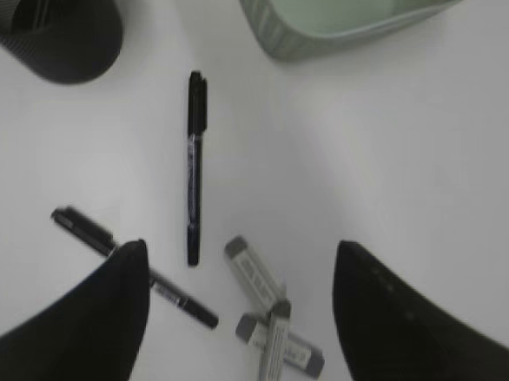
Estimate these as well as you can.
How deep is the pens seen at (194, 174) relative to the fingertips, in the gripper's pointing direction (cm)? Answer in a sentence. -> In the gripper's forward direction, the gap from the tips to the pens seen at (194, 174) measures 18.9 centimeters.
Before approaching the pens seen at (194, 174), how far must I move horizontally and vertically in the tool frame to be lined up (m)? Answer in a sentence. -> The alignment correction needed for the pens seen at (194, 174) in the tool frame is 0.031 meters left and 0.048 meters down.
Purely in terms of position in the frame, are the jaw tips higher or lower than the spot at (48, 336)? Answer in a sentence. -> The jaw tips are higher in the frame.
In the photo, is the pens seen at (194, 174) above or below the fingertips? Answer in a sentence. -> The pens seen at (194, 174) appears above the fingertips in the photo.
